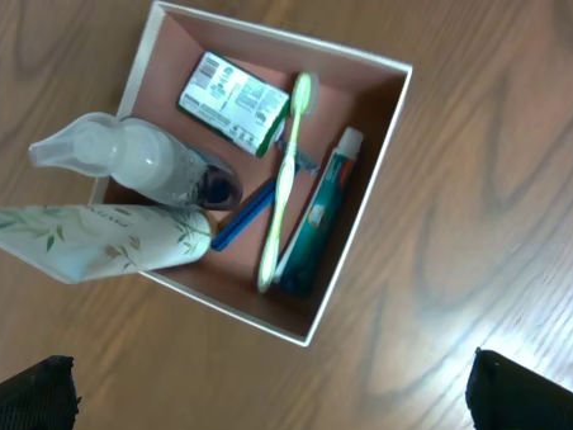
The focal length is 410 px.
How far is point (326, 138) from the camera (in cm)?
35.2
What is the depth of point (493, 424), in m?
0.084
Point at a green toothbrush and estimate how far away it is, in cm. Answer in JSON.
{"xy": [306, 86], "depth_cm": 33.5}
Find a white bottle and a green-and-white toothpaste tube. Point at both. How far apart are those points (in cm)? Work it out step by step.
White bottle: pixel (126, 150), depth ≈ 24.3 cm
Green-and-white toothpaste tube: pixel (301, 261), depth ≈ 34.9 cm
Difference across the image ≈ 13.5 cm
Depth difference = 34.9 - 24.3 = 10.6 cm
Straight-line distance = √(difference across the image² + depth difference²) = √(13.5² + 10.6²) = 17.2 cm
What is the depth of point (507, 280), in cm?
32.0
